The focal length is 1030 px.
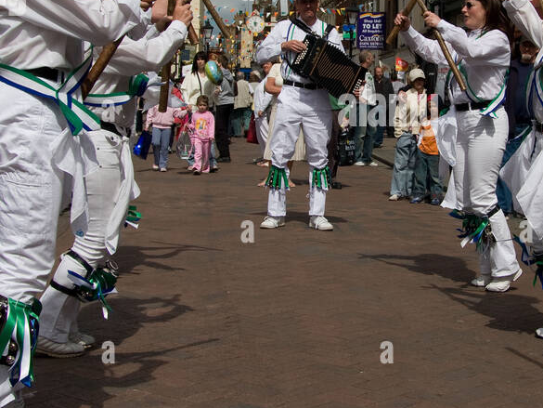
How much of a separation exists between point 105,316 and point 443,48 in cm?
359

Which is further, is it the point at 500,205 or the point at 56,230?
the point at 500,205

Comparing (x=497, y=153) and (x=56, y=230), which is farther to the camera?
(x=497, y=153)

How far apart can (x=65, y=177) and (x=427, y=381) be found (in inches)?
79.7

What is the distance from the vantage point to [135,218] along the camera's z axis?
20.0 feet

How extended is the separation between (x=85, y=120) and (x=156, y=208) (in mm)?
8134

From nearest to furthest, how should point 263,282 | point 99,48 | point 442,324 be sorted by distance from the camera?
point 99,48 → point 442,324 → point 263,282

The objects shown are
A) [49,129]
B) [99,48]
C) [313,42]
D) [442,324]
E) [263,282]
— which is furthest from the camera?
[313,42]

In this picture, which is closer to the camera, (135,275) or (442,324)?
(442,324)

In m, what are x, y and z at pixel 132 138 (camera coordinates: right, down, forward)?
(-0.78, -0.38, 5.96)

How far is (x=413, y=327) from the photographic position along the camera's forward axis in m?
6.11

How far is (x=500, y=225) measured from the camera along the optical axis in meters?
7.15

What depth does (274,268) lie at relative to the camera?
8.12 m

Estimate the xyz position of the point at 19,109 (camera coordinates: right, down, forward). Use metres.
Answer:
(-0.92, -0.35, 3.87)

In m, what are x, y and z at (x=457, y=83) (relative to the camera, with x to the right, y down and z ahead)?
(1.35, -0.88, 7.38)

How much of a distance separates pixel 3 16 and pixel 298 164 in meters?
15.6

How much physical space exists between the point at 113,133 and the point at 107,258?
67 centimetres

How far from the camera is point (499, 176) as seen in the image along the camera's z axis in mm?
6772

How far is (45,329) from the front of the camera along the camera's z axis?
5418 millimetres

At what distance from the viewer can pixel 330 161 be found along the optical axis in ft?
34.1

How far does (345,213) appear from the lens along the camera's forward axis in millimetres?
12060

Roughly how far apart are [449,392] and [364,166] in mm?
15438

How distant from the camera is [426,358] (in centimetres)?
539
